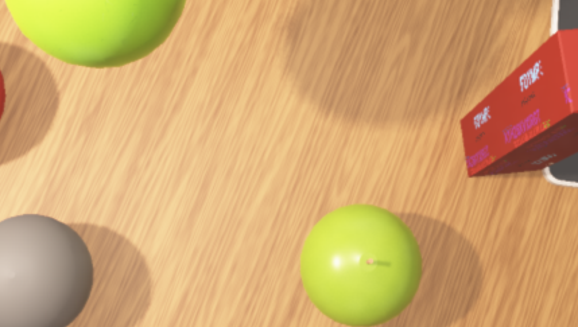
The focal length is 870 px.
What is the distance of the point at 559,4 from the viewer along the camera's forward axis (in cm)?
54.1

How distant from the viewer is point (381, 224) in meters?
0.465

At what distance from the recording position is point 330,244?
0.462 meters

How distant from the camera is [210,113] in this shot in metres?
0.529

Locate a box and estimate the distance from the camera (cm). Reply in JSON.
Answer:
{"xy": [569, 98], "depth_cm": 35.3}

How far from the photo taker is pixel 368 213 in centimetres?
47.1

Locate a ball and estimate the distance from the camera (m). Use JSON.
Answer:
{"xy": [27, 277], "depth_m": 0.445}

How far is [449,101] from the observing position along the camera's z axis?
0.536m
